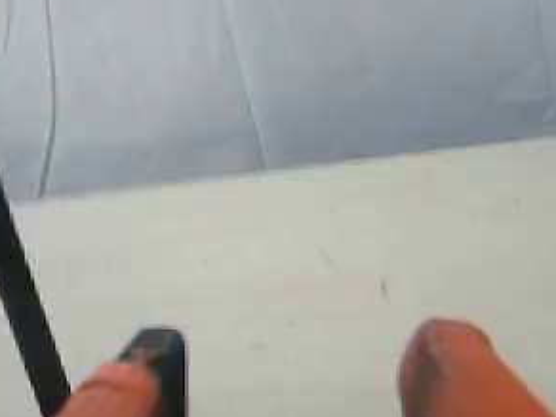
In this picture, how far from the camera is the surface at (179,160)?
About 0.818 m.

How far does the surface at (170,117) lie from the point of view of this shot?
About 0.796 m.

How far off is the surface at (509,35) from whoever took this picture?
About 0.701 m.

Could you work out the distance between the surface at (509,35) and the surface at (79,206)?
About 0.358 m.

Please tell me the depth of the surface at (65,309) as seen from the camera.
About 0.608 m.

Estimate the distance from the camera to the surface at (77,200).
About 0.754 m.

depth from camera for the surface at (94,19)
About 0.761 m.

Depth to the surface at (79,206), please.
About 0.743 m.

